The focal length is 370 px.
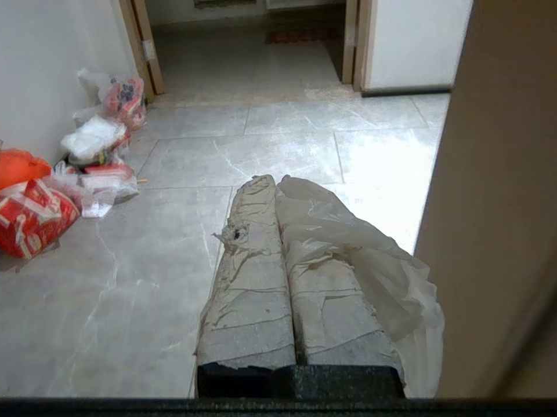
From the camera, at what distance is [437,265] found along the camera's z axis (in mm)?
377

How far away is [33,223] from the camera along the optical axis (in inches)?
41.47

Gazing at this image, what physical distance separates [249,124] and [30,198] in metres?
1.025

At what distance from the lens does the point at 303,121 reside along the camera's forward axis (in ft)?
5.843

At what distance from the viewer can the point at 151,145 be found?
167.3 centimetres

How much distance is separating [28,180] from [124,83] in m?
0.888

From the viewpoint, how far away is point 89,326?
91.4cm

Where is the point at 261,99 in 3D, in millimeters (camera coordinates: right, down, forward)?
(-99, -584, 2020)

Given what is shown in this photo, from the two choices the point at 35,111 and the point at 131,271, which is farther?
the point at 35,111

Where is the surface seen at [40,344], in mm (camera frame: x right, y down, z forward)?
(-592, 341, 874)

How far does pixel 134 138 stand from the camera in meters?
1.744

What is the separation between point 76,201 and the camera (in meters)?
1.260

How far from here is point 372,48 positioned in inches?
71.26

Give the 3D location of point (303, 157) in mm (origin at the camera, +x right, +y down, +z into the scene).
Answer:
(95, -206, 1528)

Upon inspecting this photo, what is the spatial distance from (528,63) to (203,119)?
1749mm

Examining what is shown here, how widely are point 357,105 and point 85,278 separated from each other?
1.464 meters

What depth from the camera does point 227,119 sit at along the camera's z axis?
1856 millimetres

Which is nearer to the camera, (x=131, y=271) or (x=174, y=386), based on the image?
(x=174, y=386)

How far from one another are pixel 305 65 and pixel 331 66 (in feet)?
0.551

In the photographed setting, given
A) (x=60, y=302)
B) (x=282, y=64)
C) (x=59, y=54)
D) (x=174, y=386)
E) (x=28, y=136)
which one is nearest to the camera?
(x=174, y=386)

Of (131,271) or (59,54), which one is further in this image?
(59,54)

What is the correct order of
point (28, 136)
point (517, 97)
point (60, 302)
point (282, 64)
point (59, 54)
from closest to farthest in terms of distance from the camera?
point (517, 97) → point (60, 302) → point (28, 136) → point (59, 54) → point (282, 64)

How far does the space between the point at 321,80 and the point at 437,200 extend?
1.977m
